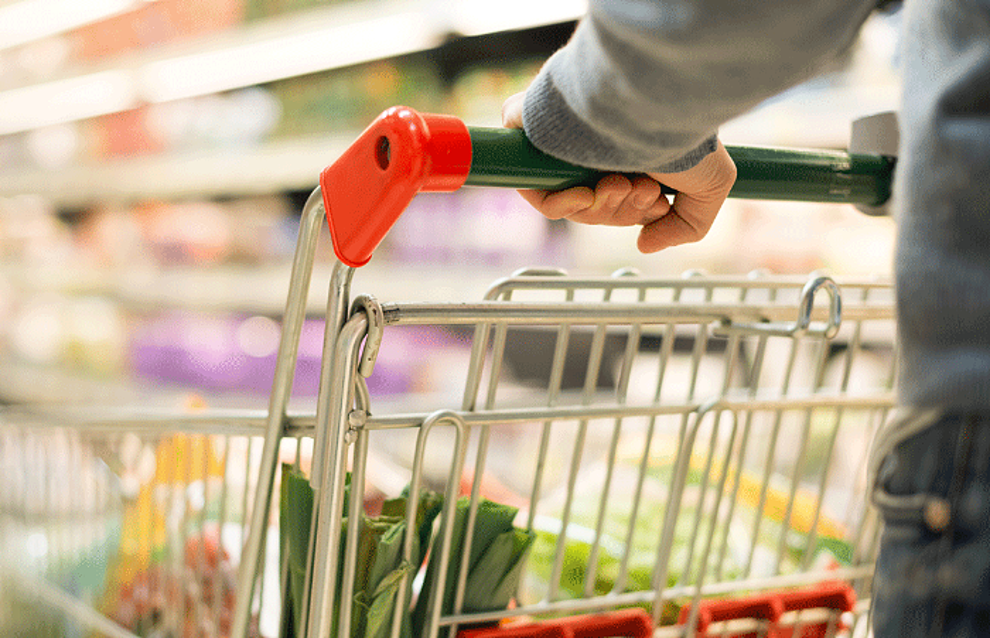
From the camera's viewpoint, the farther of the red handle grip @ (391,176) and the green metal bar is the green metal bar.
